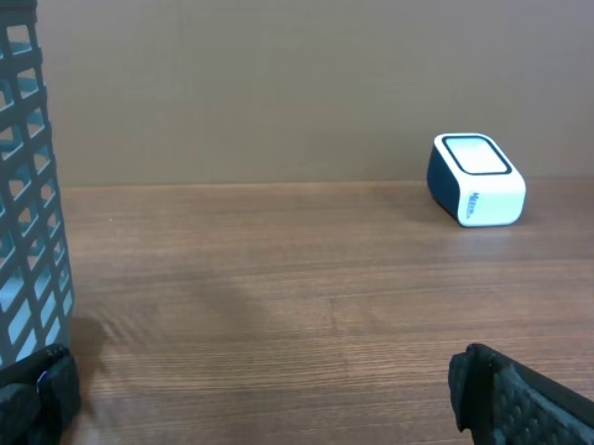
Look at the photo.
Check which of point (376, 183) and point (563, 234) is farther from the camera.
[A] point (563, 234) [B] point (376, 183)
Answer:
B
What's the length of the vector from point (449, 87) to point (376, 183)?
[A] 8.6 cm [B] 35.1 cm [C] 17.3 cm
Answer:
C
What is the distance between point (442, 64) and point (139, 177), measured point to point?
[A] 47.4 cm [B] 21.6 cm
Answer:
A
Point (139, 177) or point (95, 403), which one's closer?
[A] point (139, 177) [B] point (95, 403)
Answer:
B
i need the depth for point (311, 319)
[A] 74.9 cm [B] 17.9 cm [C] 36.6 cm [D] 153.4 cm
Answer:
C
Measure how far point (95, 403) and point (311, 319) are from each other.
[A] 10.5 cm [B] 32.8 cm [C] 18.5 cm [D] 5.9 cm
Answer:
C
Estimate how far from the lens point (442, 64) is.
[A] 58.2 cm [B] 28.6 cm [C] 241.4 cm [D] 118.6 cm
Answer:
A
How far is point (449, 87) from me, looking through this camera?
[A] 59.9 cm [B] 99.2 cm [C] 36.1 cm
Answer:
A
